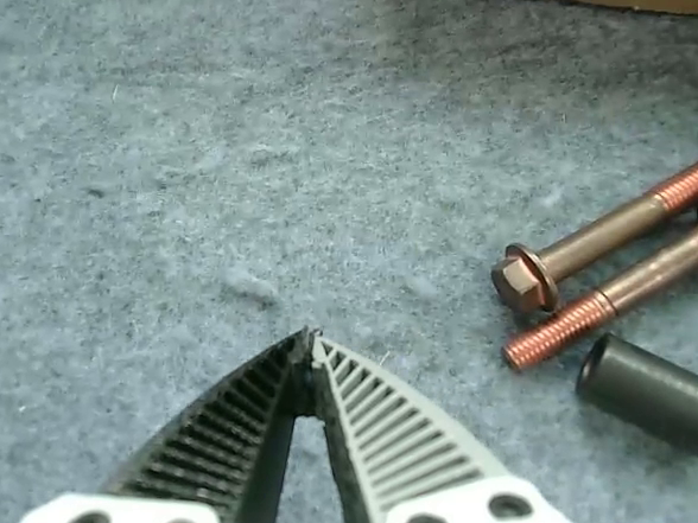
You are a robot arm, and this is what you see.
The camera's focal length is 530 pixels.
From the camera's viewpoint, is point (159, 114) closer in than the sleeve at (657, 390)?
Nope.
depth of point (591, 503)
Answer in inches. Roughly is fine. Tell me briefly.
The distance from the camera to point (591, 503) is 5 in.
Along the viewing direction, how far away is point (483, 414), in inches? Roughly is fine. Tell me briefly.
The camera is separated from point (483, 414) by 6 in.
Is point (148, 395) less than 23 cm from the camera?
Yep.
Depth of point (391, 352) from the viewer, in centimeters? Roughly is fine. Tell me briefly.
The depth of point (391, 352) is 15 cm.
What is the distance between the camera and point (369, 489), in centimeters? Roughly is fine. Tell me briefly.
Relative to the camera, point (369, 489) sits at a depth of 8 cm.
